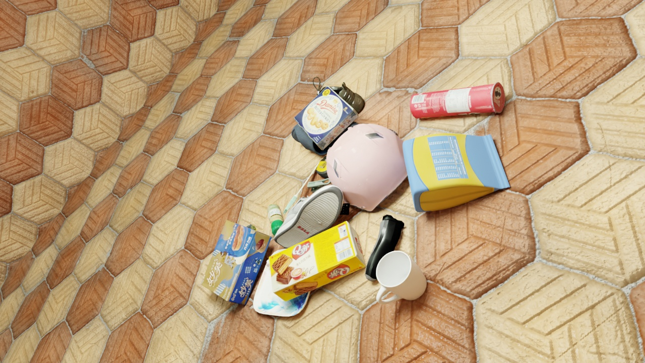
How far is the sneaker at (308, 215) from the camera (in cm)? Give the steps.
Opposite edges: (274, 239), (343, 196)
Real span parallel to the image plane ≈ 21.9 cm
Span in the image = √((343 − 274)² + (239 − 196)²) = 81 px
Focal length ≈ 460 px
Depth = focal length × real span / span in the image = 460 × 21.9 / 81 = 124.4 cm
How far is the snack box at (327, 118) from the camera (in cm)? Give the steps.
Opposite edges: (347, 87), (304, 146)
Real span parallel to the image plane ≈ 21.4 cm
Span in the image = √((347 − 304)² + (146 − 87)²) = 73 px
Depth = focal length × real span / span in the image = 460 × 21.4 / 73 = 134.8 cm
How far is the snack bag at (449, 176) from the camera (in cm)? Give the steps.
Opposite edges: (407, 178), (499, 156)
Real span parallel to the image plane ≈ 21.4 cm
Span in the image = √((499 − 407)² + (178 − 156)²) = 95 px
Depth = focal length × real span / span in the image = 460 × 21.4 / 95 = 103.6 cm
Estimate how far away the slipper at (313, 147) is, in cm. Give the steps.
Opposite edges: (294, 127), (357, 124)
Real span parallel to the image plane ≈ 19.4 cm
Span in the image = √((357 − 294)² + (127 − 124)²) = 63 px
Depth = focal length × real span / span in the image = 460 × 19.4 / 63 = 141.7 cm
